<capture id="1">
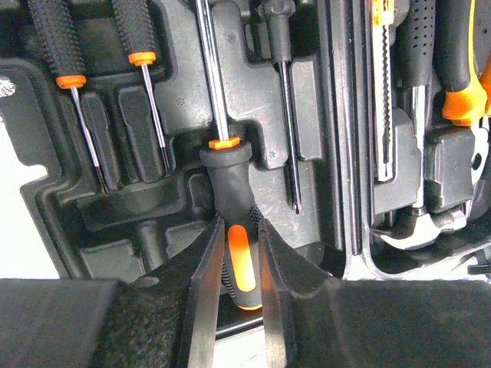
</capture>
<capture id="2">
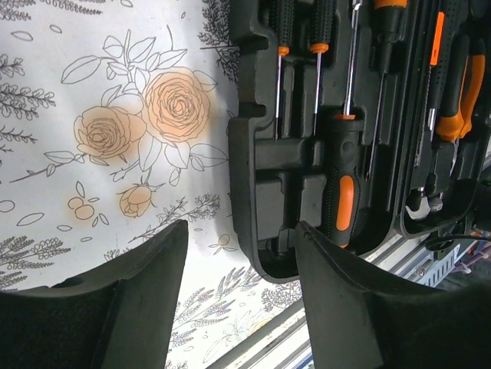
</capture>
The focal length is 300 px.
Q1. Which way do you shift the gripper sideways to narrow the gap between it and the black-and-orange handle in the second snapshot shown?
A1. right

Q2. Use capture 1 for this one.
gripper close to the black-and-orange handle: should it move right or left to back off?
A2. left

